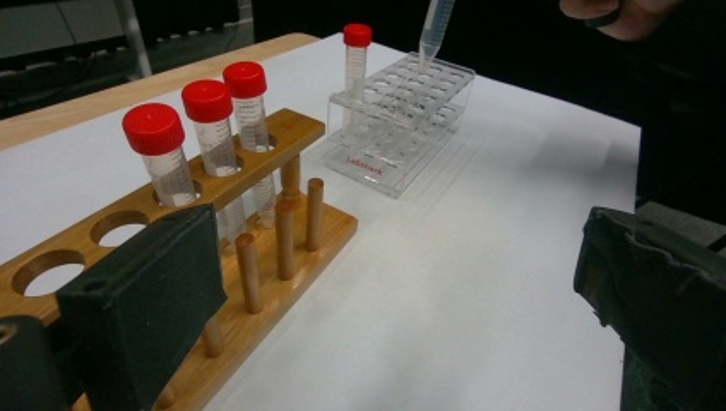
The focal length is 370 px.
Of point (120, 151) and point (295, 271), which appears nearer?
point (295, 271)

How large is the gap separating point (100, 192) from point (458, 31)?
3.276 feet

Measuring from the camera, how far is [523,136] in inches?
17.50

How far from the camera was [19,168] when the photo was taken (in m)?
0.31

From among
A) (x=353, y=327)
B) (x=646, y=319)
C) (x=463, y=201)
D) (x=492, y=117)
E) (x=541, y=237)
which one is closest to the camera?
(x=646, y=319)

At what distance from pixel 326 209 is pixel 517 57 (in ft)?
2.88

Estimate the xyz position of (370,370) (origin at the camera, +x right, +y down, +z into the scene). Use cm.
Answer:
(0.4, 9.4, 21.2)

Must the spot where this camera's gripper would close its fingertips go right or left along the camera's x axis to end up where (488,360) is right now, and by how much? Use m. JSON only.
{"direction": "right", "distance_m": 0.066}

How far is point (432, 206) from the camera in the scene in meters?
0.33

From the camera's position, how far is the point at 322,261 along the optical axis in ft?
0.84

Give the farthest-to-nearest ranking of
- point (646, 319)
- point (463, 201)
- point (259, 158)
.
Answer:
point (463, 201) → point (259, 158) → point (646, 319)

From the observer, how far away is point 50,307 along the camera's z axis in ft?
0.43

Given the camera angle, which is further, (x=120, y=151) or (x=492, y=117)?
(x=492, y=117)

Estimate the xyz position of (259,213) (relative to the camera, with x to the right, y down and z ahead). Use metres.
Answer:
(-0.072, 0.005, 0.257)

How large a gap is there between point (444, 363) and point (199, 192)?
0.17 metres

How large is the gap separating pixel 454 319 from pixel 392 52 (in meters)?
0.51

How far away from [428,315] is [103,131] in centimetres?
35.6

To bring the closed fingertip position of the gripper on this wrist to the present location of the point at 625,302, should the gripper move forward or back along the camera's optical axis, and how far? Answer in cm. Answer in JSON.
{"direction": "back", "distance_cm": 3.9}

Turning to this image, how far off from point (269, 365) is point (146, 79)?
0.46 m

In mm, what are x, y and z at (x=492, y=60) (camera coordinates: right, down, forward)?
(349, -393, 1002)

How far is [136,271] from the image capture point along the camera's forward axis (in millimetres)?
59

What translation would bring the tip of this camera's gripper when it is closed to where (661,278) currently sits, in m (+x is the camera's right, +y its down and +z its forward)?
(0.044, 0.006, -0.047)

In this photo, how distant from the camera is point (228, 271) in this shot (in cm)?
23.5

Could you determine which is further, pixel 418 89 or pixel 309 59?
pixel 309 59

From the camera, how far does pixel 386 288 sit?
0.26m

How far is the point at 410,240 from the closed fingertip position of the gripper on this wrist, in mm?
185

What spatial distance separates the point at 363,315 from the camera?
0.24m
